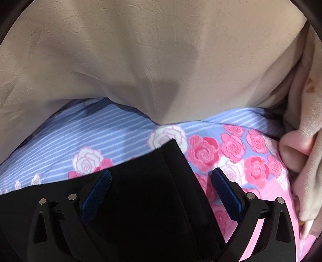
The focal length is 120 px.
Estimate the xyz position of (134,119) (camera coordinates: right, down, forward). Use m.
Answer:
(-0.035, -0.021, 0.161)

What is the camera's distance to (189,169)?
12.1 centimetres

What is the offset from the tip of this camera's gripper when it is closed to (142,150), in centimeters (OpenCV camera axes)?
(-2.3, -2.0, 1.4)

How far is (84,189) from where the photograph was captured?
0.075m

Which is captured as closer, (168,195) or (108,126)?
(168,195)

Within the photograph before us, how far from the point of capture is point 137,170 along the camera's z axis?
0.127 m

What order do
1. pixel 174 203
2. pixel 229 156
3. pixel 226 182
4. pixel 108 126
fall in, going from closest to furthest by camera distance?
pixel 226 182 < pixel 174 203 < pixel 229 156 < pixel 108 126

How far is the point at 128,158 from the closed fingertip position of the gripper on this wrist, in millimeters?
40

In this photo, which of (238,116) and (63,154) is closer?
(63,154)

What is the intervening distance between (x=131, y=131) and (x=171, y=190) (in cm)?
8.7

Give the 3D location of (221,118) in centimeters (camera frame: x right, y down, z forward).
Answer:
(8.5, -2.5, 16.0)

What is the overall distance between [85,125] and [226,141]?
0.199 meters

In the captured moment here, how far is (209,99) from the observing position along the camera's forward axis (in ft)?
0.425

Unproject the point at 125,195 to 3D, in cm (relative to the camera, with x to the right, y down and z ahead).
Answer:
(-3.6, 6.1, 11.4)

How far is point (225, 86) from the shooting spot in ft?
0.374

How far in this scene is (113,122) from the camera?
160 mm

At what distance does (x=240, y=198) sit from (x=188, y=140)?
0.093 metres

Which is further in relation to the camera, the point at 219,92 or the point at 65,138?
the point at 65,138

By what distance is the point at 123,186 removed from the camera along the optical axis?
11.9 cm

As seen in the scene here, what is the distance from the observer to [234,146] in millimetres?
142

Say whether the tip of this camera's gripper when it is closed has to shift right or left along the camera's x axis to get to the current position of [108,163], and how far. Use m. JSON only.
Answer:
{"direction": "left", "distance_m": 0.062}

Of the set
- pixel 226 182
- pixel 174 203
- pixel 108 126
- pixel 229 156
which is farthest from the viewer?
pixel 108 126

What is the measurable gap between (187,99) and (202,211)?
11.3 cm

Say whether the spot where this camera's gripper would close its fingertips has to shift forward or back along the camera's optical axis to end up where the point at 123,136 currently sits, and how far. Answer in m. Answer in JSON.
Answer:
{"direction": "forward", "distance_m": 0.021}

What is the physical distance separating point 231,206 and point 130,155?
0.378 feet

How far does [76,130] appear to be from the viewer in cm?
15.5

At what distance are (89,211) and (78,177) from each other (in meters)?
0.077
